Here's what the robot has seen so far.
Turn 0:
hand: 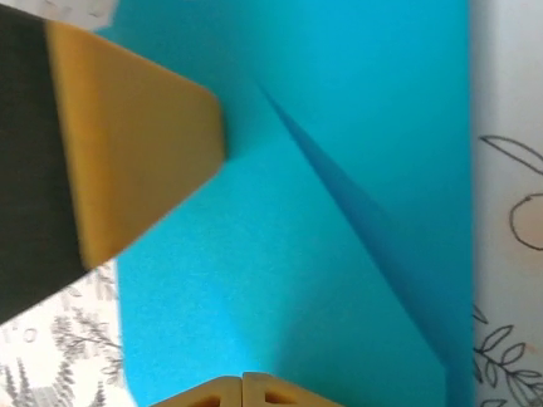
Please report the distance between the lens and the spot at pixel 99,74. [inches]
Approximately 2.7 in.
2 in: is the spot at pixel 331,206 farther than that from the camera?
yes
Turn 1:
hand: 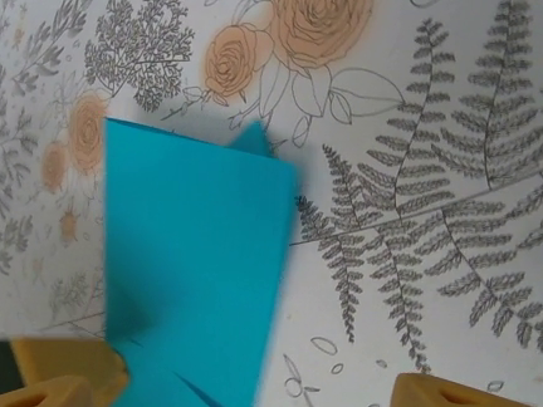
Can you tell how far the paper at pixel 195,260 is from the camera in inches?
The paper at pixel 195,260 sits about 7.5 in away.
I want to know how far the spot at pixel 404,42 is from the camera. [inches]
About 5.6 in from the camera.
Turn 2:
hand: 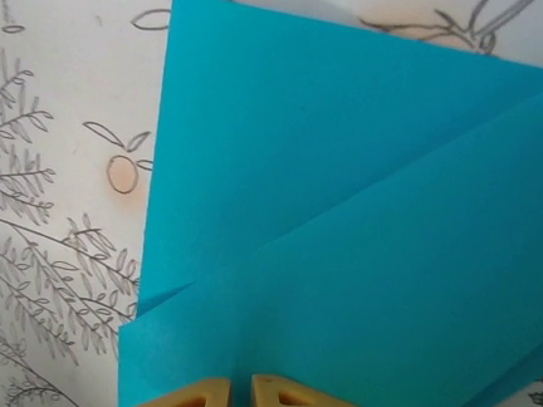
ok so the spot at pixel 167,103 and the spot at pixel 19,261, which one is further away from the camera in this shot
The spot at pixel 19,261 is the more distant one.
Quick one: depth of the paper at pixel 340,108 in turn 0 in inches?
Maybe 3.3 in.
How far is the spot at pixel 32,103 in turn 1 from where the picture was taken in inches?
Its depth is about 11.7 in.
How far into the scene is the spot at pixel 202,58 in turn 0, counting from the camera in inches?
Around 4.0 in.
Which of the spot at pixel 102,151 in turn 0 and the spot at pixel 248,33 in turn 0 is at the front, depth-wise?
I'd say the spot at pixel 102,151 in turn 0.
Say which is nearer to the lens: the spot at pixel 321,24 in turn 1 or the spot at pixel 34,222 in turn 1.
The spot at pixel 321,24 in turn 1 sits closer.
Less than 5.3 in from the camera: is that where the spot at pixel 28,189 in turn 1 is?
no
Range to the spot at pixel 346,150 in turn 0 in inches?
The camera is 3.3 in from the spot at pixel 346,150 in turn 0.
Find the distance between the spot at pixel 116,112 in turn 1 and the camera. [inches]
The spot at pixel 116,112 in turn 1 sits about 9.3 in away.
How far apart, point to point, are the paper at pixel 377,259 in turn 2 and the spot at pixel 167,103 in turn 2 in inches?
Roughly 1.8 in in a straight line.
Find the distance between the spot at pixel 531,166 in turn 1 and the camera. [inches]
The spot at pixel 531,166 in turn 1 sits about 4.8 in away.
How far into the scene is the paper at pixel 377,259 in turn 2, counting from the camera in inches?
The camera is 2.9 in from the paper at pixel 377,259 in turn 2.
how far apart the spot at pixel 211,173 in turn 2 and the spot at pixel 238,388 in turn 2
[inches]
~1.6 in
